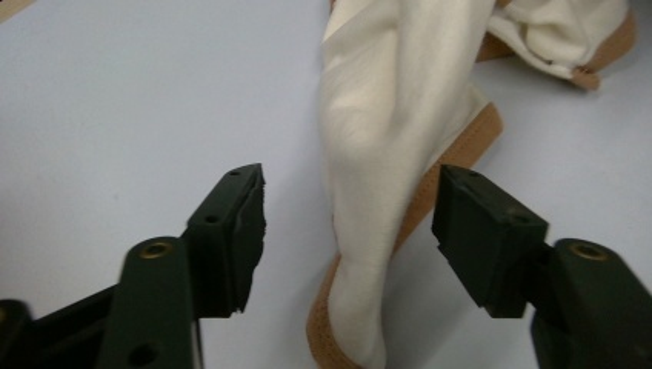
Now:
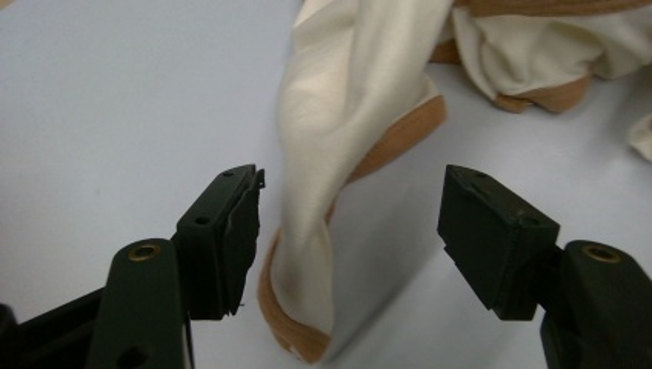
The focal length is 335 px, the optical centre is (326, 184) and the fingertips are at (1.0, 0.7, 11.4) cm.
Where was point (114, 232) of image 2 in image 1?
[131, 237]
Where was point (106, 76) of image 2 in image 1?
[125, 76]
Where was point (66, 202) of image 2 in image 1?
[83, 204]
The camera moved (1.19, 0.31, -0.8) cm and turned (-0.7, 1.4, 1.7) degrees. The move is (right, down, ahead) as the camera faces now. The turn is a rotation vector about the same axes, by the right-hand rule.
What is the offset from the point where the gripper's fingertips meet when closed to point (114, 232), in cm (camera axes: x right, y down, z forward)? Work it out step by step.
In image 1: (131, 237)
Lens distortion: small
Without the rotation = (131, 237) rotated by (0.7, -1.4, -1.7) degrees = (122, 240)
Shift in x = 122 - 114 = 8 px, too small to triangulate
Estimated depth ≈ 16.1 cm
Right of the camera = (x - centre x) * depth / focal length = (114 - 326) * 16.1 / 335 = -10.2 cm
Down from the camera = (y - centre y) * depth / focal length = (232 - 184) * 16.1 / 335 = 2.3 cm
From the fingertips = (right, down, depth) - fingertips = (-10.2, 2.3, 16.1) - (1.0, 0.7, 11.4) = (-11.2, 1.6, 4.7) cm
Is that point where the fingertips would close? no
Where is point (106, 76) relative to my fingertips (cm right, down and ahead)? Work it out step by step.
In image 1: (125, 76)
Lens distortion: small
Without the rotation = (125, 76) rotated by (0.7, -1.4, -1.7) degrees = (110, 76)
Shift in x = 110 - 106 = 4 px, too small to triangulate
Estimated depth ≈ 21.2 cm
Right of the camera ≈ -14.0 cm
Down from the camera ≈ -7.0 cm
From the fingertips = (right, down, depth) - fingertips = (-14.0, -7.0, 21.2) - (1.0, 0.7, 11.4) = (-15.0, -7.7, 9.8) cm
Is that point where the fingertips would close? no
